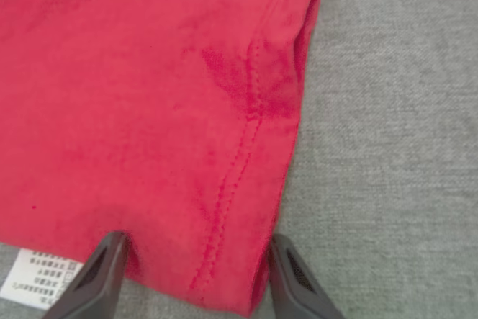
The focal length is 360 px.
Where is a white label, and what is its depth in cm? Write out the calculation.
Pixel: (35, 278)
Edges: (31, 308), (48, 254)
Apparent size = √((48 − 31)² + (308 − 254)²) = 57 px
Real size ≈ 1.7 cm
Distance from the camera = focal length × real size / apparent size = 360 × 1.7 / 57 = 10.7 cm
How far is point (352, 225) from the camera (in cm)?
9.6
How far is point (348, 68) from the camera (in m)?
0.11
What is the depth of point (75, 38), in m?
0.14
